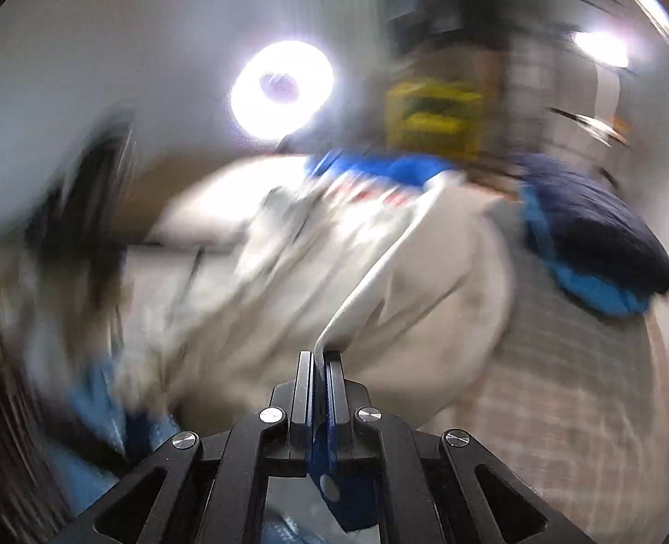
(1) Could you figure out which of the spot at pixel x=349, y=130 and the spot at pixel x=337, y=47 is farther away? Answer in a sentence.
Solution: In this photo, of the spot at pixel x=349, y=130 and the spot at pixel x=337, y=47, the more distant one is the spot at pixel x=349, y=130.
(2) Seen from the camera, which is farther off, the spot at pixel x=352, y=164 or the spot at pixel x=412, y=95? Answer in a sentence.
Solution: Between the spot at pixel x=352, y=164 and the spot at pixel x=412, y=95, the one lying at greater depth is the spot at pixel x=412, y=95.
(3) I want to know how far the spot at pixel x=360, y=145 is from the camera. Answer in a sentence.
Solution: From the look of it, the spot at pixel x=360, y=145 is 128.4 cm from the camera.
